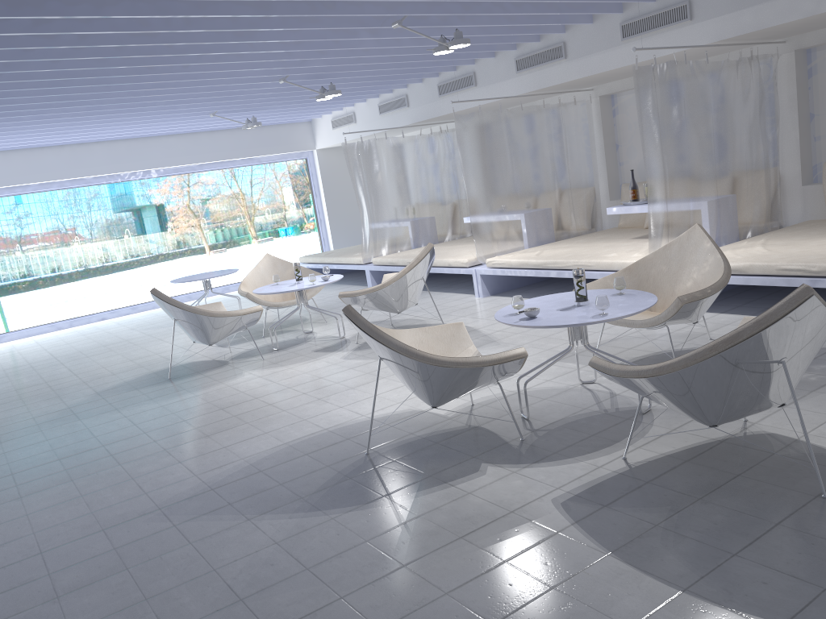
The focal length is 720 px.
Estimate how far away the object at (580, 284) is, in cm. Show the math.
Opposite edges: (578, 267), (581, 303)
Physical size: about 18.4 cm
Size in the image = sqrt((581 - 578)^2 + (303 - 267)^2) = 36 px
Depth = focal length * physical size / size in the image = 720 * 18.4 / 36 = 368.0 cm
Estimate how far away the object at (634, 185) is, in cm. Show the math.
Opposite edges: (633, 169), (633, 202)
Physical size: about 30.6 cm
Size in the image = 202 - 169 = 33 px
Depth = focal length * physical size / size in the image = 720 * 30.6 / 33 = 667.6 cm
